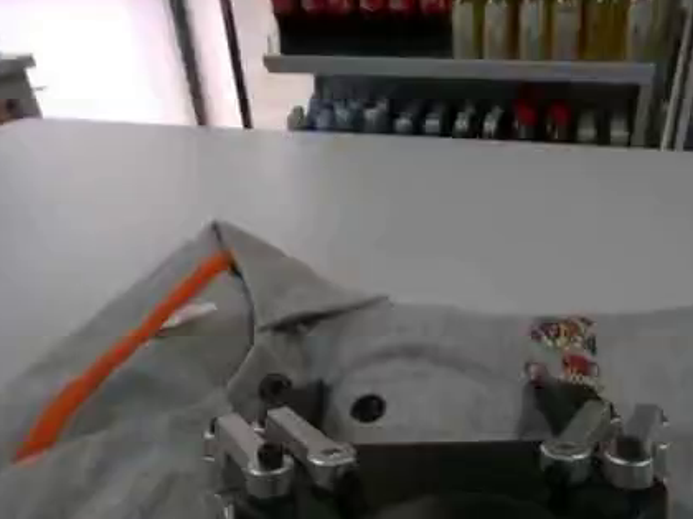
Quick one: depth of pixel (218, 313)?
300mm
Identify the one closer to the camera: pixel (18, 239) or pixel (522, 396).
pixel (522, 396)
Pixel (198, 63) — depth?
2180mm
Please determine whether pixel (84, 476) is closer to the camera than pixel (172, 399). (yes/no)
yes
